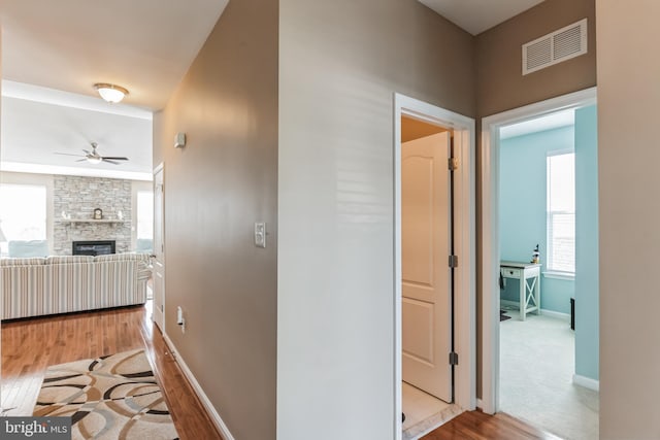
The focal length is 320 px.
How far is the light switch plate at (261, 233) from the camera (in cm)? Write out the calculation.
Edges: (260, 222), (260, 247)
Real span ~ 12.8 cm
Span in pixels = 247 - 222 = 25 px
Distance from the camera = focal length * real span / span in pixels = 320 * 12.8 / 25 = 163.8 cm
